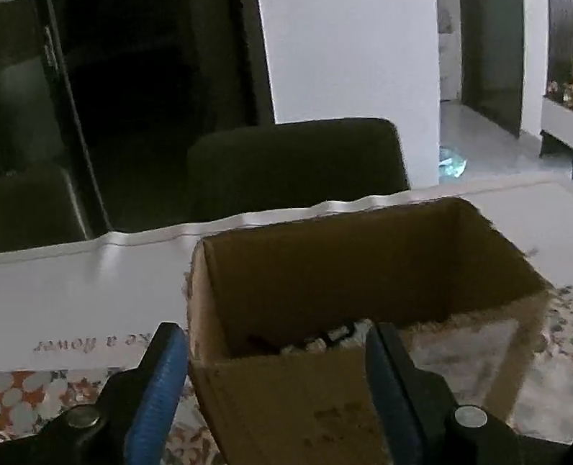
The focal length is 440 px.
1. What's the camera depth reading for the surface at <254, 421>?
26.4 centimetres
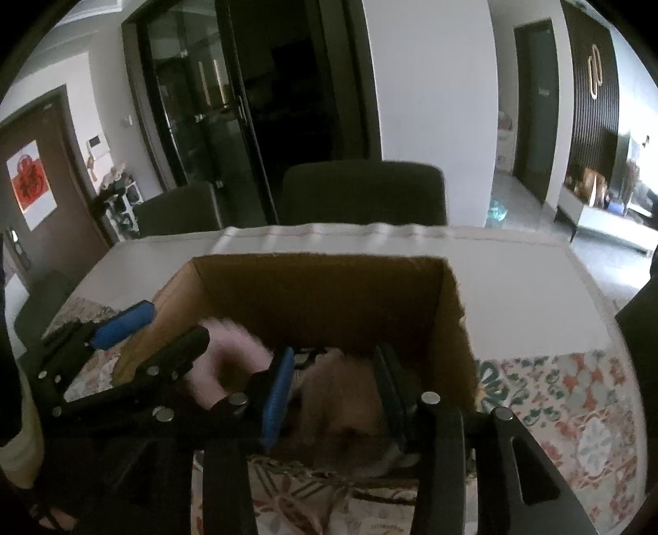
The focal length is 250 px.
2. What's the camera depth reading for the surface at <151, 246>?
61.8 centimetres
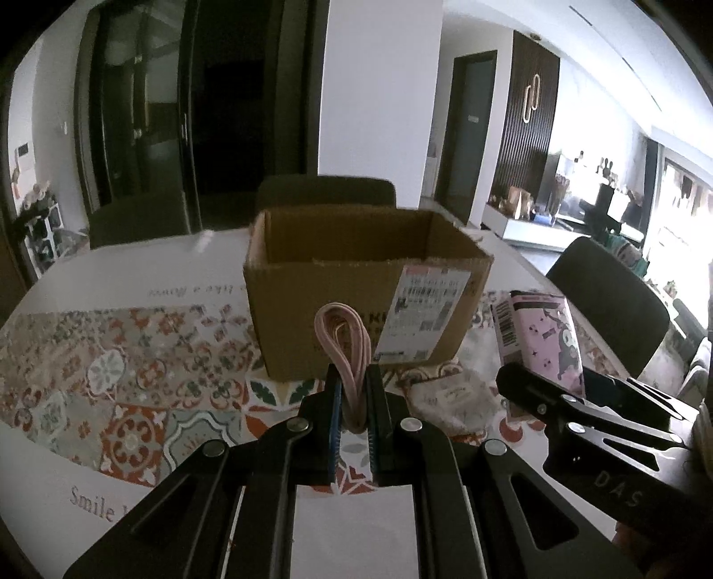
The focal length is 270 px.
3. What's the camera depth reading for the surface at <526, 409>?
10.1 centimetres
